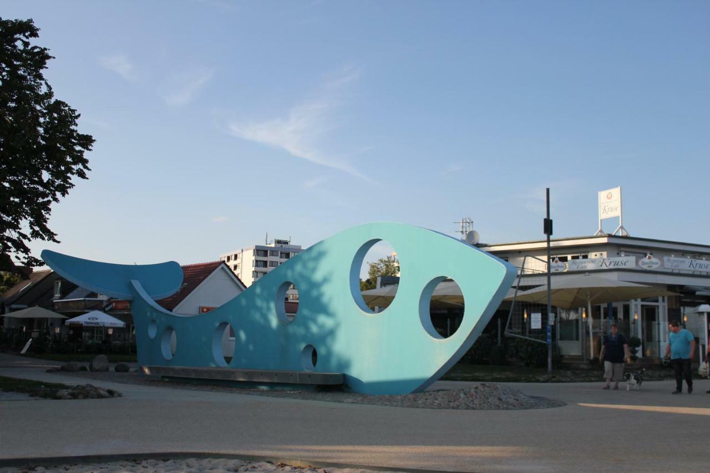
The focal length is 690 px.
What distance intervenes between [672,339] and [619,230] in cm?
2398

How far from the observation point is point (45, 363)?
86.3ft

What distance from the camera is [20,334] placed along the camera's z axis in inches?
1535

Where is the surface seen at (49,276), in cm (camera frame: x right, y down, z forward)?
(-2190, 286, 4972)

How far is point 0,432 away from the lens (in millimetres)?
7281

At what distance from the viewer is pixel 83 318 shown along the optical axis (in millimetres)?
29109

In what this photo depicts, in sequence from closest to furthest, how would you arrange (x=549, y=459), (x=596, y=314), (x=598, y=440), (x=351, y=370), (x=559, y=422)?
(x=549, y=459) < (x=598, y=440) < (x=559, y=422) < (x=351, y=370) < (x=596, y=314)

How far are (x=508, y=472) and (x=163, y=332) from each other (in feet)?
49.0

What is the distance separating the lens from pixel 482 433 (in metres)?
7.91

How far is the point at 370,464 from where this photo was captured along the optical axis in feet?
19.0

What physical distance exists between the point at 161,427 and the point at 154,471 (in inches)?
95.9

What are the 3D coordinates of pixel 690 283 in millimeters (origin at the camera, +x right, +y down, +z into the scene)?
(15215, 2111, 31406)

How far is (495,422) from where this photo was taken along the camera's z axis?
8.96 meters

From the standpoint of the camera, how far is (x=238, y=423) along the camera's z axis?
8.42 meters

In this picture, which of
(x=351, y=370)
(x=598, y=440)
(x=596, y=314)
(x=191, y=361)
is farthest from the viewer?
(x=596, y=314)

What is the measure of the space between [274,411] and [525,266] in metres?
29.2

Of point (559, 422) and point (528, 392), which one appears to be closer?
point (559, 422)

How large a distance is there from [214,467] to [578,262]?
2872cm

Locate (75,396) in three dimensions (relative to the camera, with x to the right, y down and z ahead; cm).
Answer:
(-447, 256, 1109)

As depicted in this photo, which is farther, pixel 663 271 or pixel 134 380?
pixel 663 271

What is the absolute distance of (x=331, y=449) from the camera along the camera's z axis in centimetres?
662

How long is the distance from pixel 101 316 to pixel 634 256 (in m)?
23.5

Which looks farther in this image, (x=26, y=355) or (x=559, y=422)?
(x=26, y=355)
